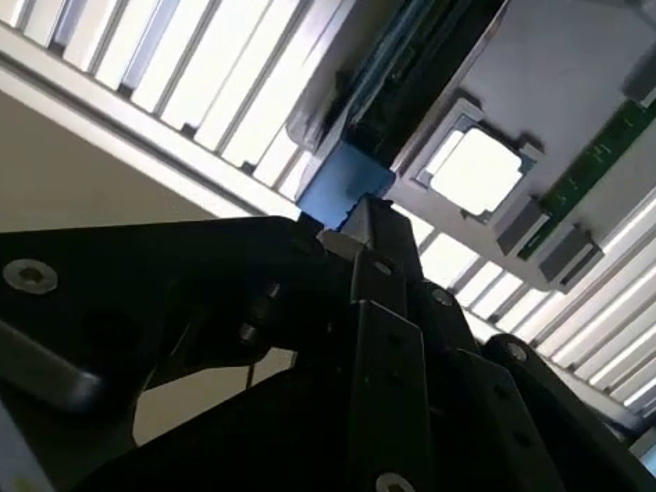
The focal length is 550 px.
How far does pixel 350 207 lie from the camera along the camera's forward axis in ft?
0.555

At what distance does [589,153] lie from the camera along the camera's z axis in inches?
11.93

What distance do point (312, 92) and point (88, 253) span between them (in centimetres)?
24.0

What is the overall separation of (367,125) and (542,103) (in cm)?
17.8

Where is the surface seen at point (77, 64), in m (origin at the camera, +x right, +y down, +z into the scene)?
(-0.139, -0.101, 0.312)

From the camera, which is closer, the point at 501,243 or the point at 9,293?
the point at 9,293

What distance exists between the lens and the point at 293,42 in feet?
0.978

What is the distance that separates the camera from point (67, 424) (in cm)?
6.9

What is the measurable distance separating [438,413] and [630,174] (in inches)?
11.00

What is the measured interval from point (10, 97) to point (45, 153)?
1.40 inches

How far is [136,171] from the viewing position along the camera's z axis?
34.4 cm

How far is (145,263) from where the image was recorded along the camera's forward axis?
0.089 m

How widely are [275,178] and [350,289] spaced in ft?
0.767

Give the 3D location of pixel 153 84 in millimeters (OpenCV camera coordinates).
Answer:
(-98, -91, 315)

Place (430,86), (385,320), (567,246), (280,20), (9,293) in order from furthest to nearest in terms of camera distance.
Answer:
(567,246) > (280,20) > (430,86) > (385,320) > (9,293)

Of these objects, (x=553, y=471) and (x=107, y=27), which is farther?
(x=107, y=27)

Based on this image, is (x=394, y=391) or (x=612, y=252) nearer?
(x=394, y=391)

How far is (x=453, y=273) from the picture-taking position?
364 millimetres

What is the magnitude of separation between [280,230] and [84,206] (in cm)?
28.4

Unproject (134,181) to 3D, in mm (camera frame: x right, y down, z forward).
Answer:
(-120, -40, 347)

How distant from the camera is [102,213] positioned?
36.0cm

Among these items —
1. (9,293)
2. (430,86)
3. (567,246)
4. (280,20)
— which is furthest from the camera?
(567,246)

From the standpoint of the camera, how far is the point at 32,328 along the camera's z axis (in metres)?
0.068
